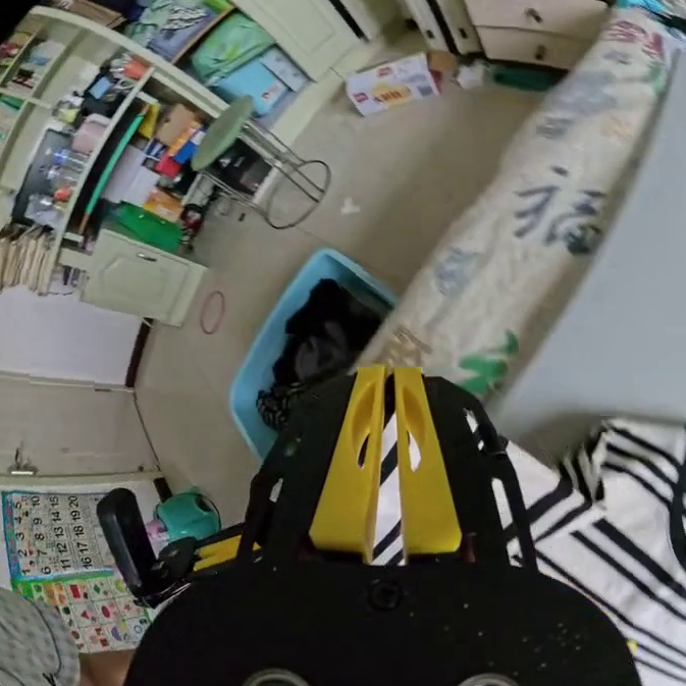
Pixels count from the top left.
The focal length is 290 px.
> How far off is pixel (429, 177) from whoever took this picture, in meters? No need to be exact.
I'd estimate 0.87 m.
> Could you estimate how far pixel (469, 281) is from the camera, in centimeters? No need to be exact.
Depth: 28 cm.
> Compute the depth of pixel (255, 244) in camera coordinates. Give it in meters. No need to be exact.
I'd estimate 1.38 m.
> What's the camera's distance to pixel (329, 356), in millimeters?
Roughly 695 mm from the viewpoint.
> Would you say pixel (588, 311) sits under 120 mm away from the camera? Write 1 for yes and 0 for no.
0
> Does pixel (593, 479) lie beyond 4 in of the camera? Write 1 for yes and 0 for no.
1
